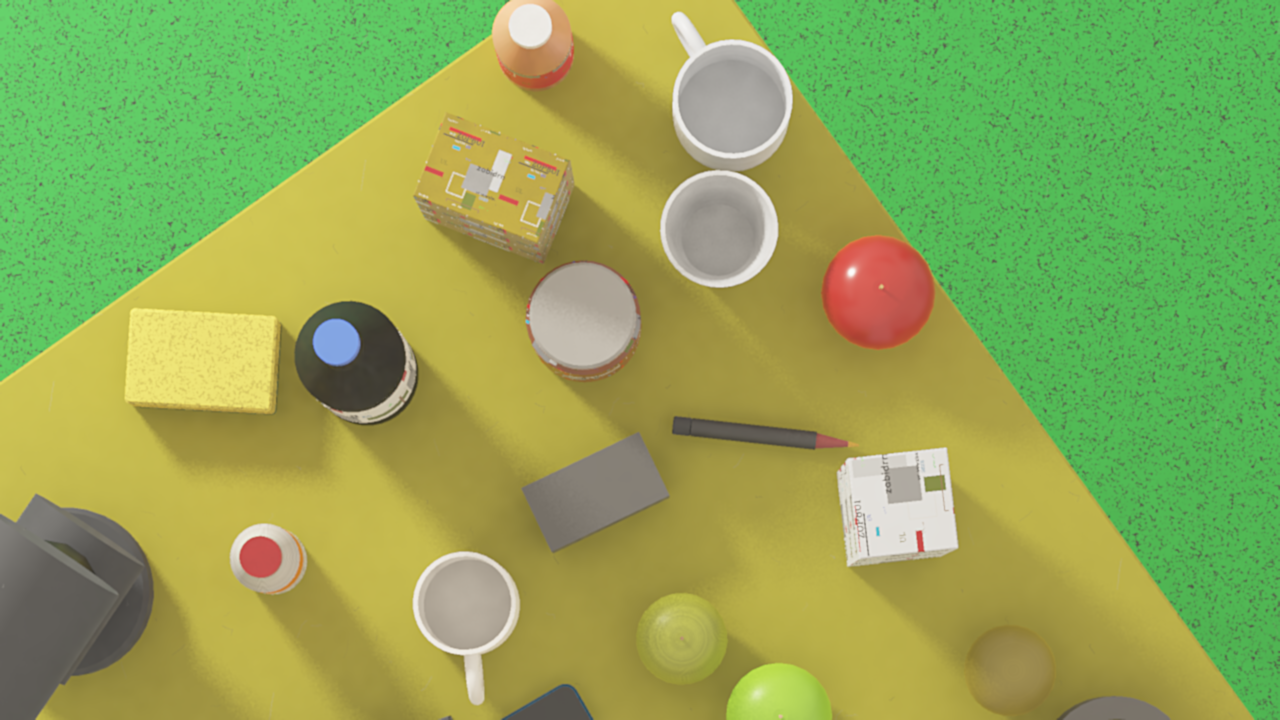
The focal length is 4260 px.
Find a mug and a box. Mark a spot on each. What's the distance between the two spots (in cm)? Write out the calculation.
Mug: at (729, 101), depth ≈ 316.0 cm
Box: at (897, 507), depth ≈ 294.8 cm
Gap across the image ≈ 31.5 cm
Depth gap = 316.0 - 294.8 = 21.2 cm
Total distance = sqrt(gap across the image^2 + depth gap^2) = sqrt(31.5^2 + 21.2^2) = 38.0 cm
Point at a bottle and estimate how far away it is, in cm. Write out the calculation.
Location: (268, 559)
Edges: (232, 547), (304, 571)
Apparent size = sqrt((304 - 232)^2 + (571 - 547)^2) = 76 px
Physical size ≈ 5.5 cm
Distance = focal length * physical size / apparent size = 4260 * 5.5 / 76 = 308.3 cm
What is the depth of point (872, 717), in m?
3.128
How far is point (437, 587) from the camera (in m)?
3.134
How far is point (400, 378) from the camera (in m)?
2.983
